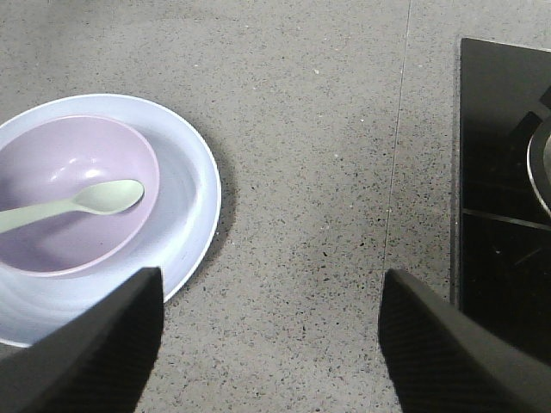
distance from camera to the surface at (x=184, y=190)? Answer in a sentence.
Answer:
The estimated depth of the surface at (x=184, y=190) from the camera is 14.2 inches.
Hey, which is nearer the camera, the surface at (x=243, y=397) or the surface at (x=238, y=121)? Answer in a sentence.
Answer:
Looking at the surface at (x=243, y=397) and the surface at (x=238, y=121), what sits nearer the lens is the surface at (x=243, y=397).
Which is farther from the spot the photo was taken from, the surface at (x=537, y=205) or the surface at (x=196, y=344)? Answer in a sentence.
Answer:
From the camera's viewpoint, the farther of the surface at (x=537, y=205) and the surface at (x=196, y=344) is the surface at (x=537, y=205).
how far is it the surface at (x=83, y=391) to the surface at (x=238, y=121)
Answer in a sentence.
Answer:
The surface at (x=83, y=391) and the surface at (x=238, y=121) sit about 14.2 inches from each other.
Relative to the camera, is the surface at (x=188, y=27) farther off than the surface at (x=83, y=391)? Yes or no?
Answer:
yes
Distance between the surface at (x=537, y=205) and the surface at (x=184, y=190) please
Answer in a sentence.
Answer:
The surface at (x=537, y=205) and the surface at (x=184, y=190) are 11.8 inches apart.
Estimate the true distance between the surface at (x=188, y=27) and the surface at (x=243, y=397). Answer in a sentence.
Answer:
In the real scene, the surface at (x=188, y=27) and the surface at (x=243, y=397) are separated by 15.7 inches, point to point.
